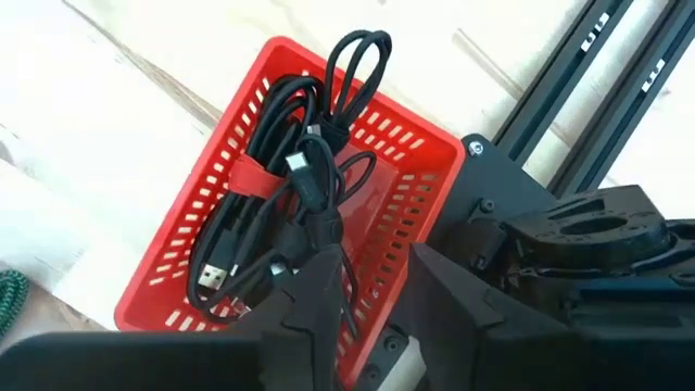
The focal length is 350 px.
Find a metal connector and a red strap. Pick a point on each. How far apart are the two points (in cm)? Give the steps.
Metal connector: at (213, 276), depth ≈ 17.8 cm
Red strap: at (252, 180), depth ≈ 17.2 cm
Gap in the image plane ≈ 5.3 cm
Depth gap = 17.8 - 17.2 = 0.6 cm
Distance = sqrt(gap in the image plane^2 + depth gap^2) = sqrt(5.3^2 + 0.6^2) = 5.3 cm
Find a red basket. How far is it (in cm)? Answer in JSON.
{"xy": [389, 213], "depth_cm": 21.8}
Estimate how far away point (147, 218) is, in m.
0.210
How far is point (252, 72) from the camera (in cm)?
16.4
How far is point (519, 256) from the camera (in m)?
0.127
